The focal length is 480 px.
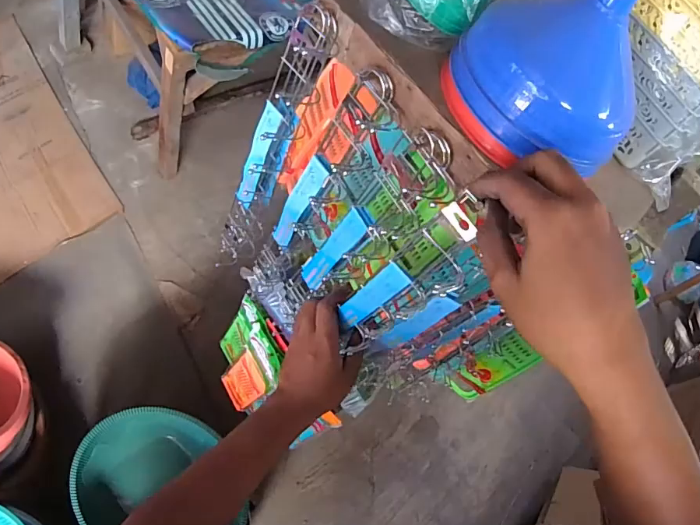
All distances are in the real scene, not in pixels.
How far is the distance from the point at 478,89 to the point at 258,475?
0.383 m

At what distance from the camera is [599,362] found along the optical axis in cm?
23.6

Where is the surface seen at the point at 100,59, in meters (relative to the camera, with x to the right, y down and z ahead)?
(-0.995, -0.783, 1.591)

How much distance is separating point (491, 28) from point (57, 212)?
1436mm

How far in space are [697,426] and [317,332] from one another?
1.639 meters

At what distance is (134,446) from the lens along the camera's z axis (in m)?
0.950

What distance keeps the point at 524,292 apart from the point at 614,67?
0.563 feet

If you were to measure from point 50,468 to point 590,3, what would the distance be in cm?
145.1

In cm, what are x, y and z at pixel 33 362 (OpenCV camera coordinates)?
(-88.8, 30.8, 112.8)

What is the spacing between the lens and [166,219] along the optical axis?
1493 millimetres

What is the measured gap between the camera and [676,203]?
43.0cm

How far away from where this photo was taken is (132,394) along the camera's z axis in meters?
1.219

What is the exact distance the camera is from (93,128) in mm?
1501

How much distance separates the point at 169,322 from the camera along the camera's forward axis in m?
1.349

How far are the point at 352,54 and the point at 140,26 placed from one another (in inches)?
56.79

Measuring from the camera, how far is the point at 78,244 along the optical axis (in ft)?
4.285

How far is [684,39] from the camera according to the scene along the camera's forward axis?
0.899ft

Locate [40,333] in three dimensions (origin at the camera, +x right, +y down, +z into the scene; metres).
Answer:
(-0.886, 0.229, 1.169)
